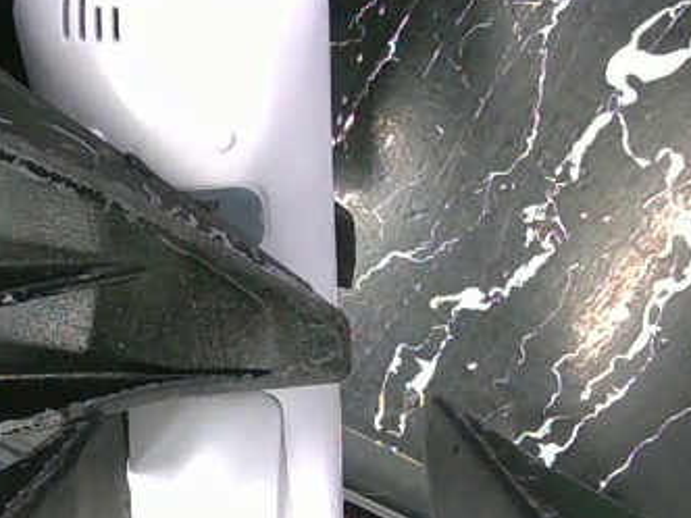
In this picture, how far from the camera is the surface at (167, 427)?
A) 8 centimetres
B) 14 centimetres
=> B
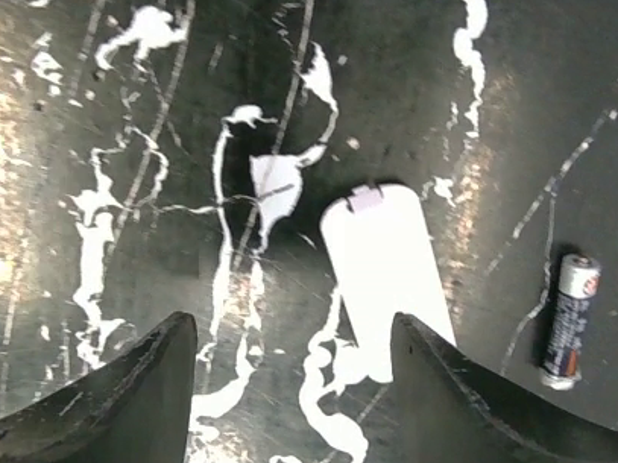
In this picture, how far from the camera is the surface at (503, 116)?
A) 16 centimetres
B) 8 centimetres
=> A
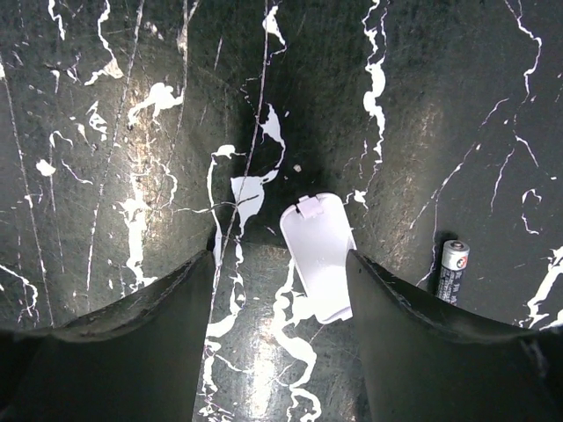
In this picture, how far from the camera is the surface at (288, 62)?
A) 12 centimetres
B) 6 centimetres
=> A
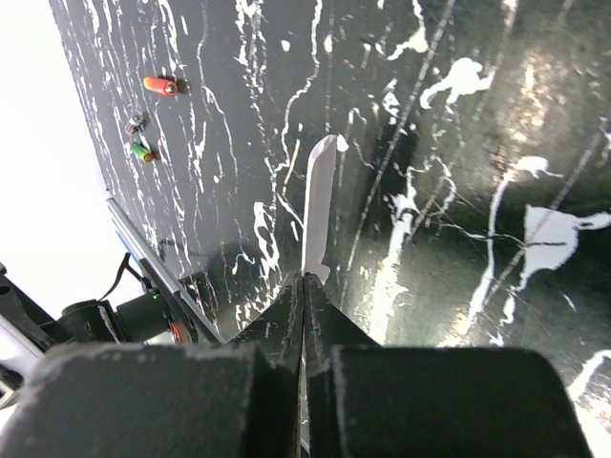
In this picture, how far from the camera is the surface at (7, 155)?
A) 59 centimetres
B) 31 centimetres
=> A
